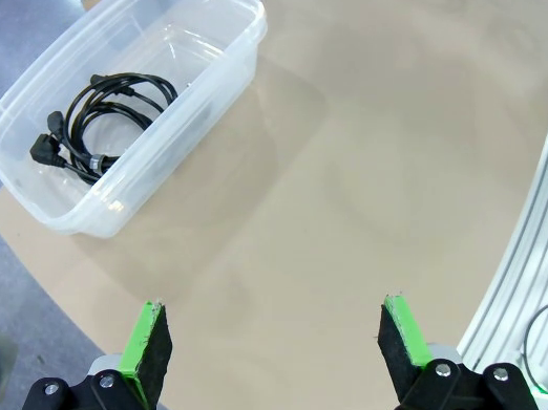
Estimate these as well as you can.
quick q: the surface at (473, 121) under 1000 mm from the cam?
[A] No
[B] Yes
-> [B] Yes
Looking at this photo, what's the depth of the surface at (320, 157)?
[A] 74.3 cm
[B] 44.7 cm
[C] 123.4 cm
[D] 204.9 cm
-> [B] 44.7 cm
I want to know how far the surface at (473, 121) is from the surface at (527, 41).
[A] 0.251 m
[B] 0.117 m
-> [A] 0.251 m
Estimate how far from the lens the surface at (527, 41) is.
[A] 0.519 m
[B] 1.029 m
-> [A] 0.519 m
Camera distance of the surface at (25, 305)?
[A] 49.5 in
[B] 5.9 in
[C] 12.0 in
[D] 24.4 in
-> [A] 49.5 in
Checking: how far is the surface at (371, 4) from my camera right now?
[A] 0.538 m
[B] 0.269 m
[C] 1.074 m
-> [A] 0.538 m
